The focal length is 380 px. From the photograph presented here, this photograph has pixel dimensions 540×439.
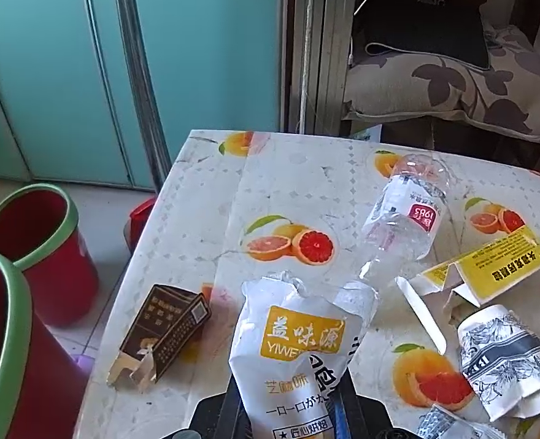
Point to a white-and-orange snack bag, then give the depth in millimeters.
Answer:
[290,354], 86 millimeters

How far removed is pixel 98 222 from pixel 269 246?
81.1 cm

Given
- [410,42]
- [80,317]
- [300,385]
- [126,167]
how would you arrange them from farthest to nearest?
1. [126,167]
2. [80,317]
3. [410,42]
4. [300,385]

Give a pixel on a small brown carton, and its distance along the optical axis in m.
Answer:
(161,336), 0.255 m

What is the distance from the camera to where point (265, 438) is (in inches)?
3.30

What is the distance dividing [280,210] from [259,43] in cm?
45.9

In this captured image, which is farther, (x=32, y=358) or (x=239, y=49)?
(x=239, y=49)

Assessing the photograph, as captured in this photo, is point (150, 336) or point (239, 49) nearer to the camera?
point (150, 336)

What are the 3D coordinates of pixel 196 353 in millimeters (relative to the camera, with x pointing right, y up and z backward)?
(-56, -100, -268)

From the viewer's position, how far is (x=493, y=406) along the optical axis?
214mm

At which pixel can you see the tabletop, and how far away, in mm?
(198, 207), 377 mm

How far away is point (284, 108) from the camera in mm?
784

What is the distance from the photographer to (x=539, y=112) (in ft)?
1.890

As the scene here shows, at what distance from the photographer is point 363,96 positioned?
2.149ft

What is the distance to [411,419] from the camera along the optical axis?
0.228 meters

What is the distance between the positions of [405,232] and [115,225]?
874mm

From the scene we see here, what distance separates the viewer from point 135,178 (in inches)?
39.98

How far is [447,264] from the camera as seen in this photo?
0.941ft

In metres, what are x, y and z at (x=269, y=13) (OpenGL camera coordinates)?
(-0.006, 0.388, -0.633)

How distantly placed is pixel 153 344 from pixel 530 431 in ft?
0.990
